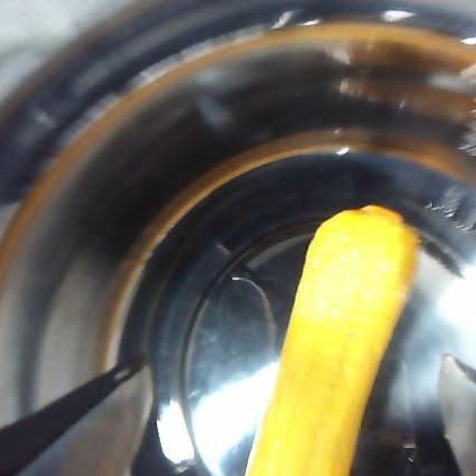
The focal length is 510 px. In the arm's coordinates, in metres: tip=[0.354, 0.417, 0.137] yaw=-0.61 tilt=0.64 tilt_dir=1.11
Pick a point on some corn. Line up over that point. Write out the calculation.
Corn: at (336, 361)
Spot straight below the gripper: (304, 374)
Offset right in the picture ≈ 0.011 m
Offset up in the picture ≈ 0.004 m
Picture right, in the arm's axes = (cos(yaw), sin(yaw)) = (cos(-0.61), sin(-0.61)) = (0.820, -0.573)
Picture up, in the arm's axes = (-sin(yaw), cos(yaw)) = (0.573, 0.820)
Move = offset right * picture right + offset up * picture up = 0.011 * (0.820, -0.573) + 0.004 * (0.573, 0.820) = (0.011, -0.003) m
Goal = tip + move = (0.354, 0.417) + (0.011, -0.003) = (0.365, 0.414) m
Length of the move = sqrt(0.011^2 + (-0.003)^2) = 0.011 m
Already lined up (within 0.02 m)? 0.011 < 0.02, so yes
